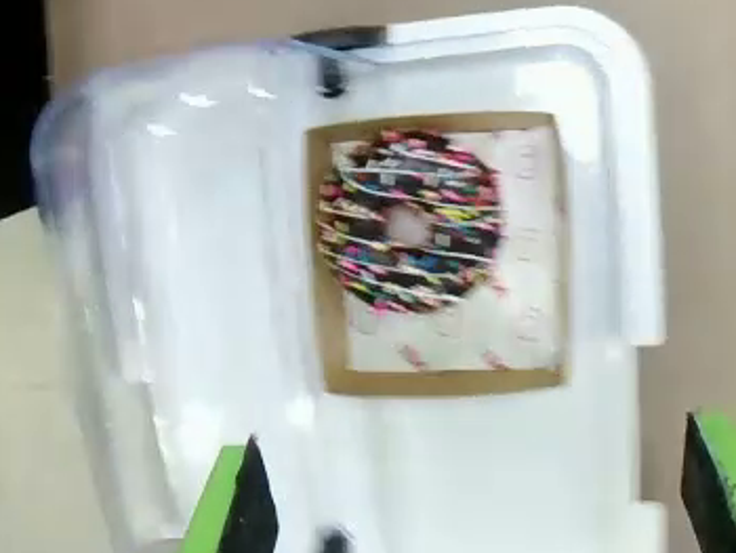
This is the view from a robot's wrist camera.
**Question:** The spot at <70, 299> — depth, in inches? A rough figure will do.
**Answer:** about 18 in

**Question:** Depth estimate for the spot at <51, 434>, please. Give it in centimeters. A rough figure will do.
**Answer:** about 158 cm

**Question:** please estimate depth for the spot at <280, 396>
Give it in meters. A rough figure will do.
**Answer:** about 0.45 m

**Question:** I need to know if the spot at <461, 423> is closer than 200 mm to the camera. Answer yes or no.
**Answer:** no

